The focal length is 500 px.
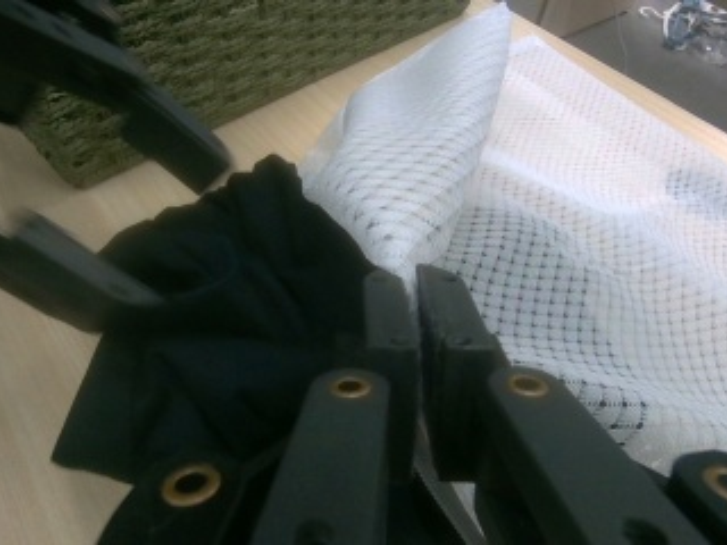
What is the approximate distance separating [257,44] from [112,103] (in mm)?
153

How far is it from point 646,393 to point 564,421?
7.47 inches

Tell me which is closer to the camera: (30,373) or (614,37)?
(30,373)

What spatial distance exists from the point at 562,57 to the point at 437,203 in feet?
1.088

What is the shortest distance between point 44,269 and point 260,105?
0.792 ft

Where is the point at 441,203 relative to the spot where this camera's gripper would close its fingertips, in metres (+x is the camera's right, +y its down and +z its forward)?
(0.017, -0.029, 0.047)

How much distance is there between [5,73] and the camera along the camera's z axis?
6.38 inches

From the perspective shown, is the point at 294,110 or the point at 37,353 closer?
the point at 37,353

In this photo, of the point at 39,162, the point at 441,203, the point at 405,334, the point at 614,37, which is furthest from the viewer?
the point at 614,37

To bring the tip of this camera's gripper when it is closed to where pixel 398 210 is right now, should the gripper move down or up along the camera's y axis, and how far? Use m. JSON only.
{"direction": "up", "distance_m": 0.025}

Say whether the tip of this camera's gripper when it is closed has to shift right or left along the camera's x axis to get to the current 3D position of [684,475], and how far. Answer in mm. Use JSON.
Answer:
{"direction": "right", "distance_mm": 27}

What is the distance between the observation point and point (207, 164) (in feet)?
0.662

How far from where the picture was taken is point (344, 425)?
61 millimetres

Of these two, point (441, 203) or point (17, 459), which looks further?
point (17, 459)

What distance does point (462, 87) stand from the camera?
0.644ft

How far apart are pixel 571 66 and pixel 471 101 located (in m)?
0.270

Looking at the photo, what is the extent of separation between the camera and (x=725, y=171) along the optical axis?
0.340 meters

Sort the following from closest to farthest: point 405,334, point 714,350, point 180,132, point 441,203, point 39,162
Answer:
point 405,334
point 441,203
point 180,132
point 714,350
point 39,162

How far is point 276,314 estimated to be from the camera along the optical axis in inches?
6.57

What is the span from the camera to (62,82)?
0.554 feet

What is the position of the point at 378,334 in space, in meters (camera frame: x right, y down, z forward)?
(0.002, 0.010, 0.080)

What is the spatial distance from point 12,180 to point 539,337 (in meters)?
0.310

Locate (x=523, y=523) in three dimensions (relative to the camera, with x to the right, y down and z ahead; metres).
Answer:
(0.020, 0.031, 0.060)

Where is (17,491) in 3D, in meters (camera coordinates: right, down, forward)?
(-0.139, 0.088, 0.197)

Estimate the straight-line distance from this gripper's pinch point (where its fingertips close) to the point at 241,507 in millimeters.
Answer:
65

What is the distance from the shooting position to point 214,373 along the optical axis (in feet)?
0.486

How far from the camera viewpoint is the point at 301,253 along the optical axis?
6.89 inches
